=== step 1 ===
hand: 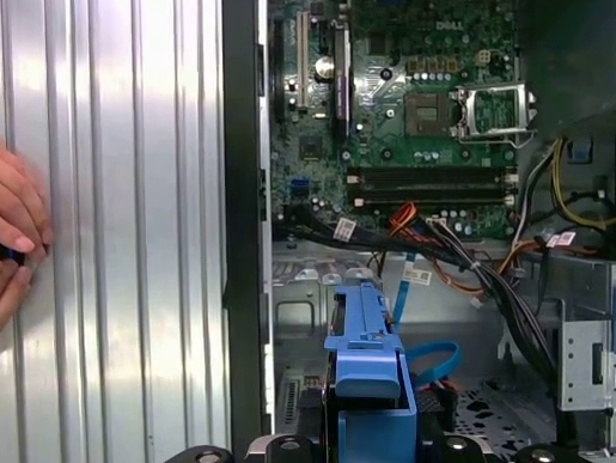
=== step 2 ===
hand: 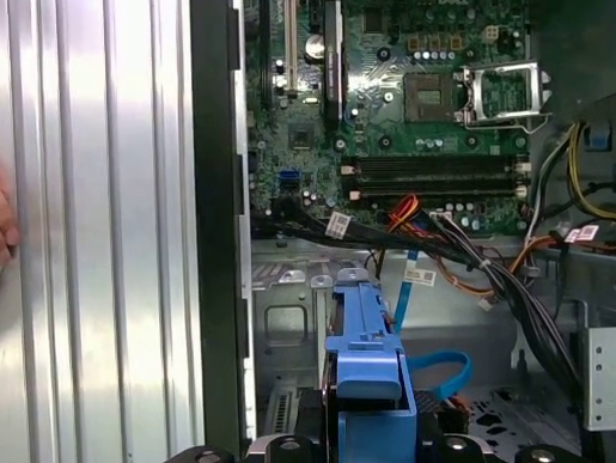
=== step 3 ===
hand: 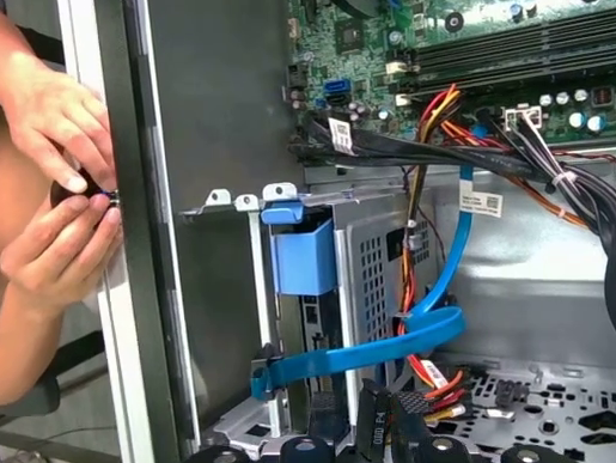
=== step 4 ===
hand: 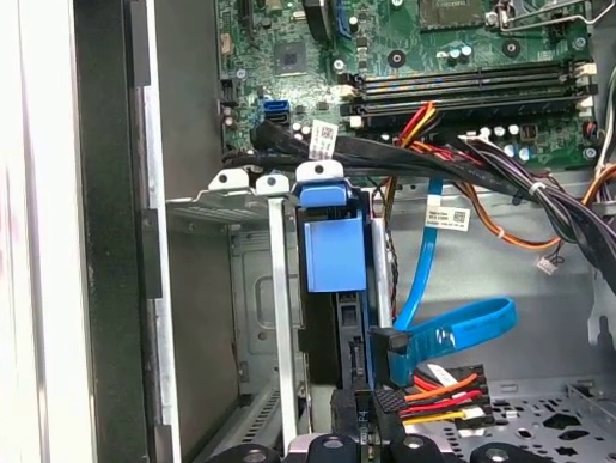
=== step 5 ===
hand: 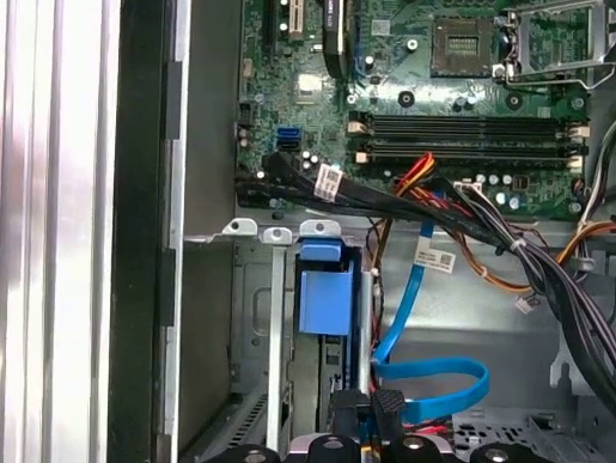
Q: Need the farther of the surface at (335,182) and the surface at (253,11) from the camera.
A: surface at (253,11)
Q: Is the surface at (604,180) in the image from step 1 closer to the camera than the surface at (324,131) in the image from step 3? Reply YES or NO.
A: NO
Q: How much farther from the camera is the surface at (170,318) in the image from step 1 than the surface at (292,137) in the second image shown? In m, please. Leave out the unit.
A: 0.067
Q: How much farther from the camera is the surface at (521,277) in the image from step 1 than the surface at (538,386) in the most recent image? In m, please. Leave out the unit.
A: 0.080
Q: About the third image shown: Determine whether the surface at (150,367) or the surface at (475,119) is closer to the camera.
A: surface at (150,367)
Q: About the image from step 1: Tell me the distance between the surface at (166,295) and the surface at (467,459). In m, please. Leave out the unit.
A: 0.404
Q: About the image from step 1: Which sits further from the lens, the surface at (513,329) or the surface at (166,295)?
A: surface at (166,295)
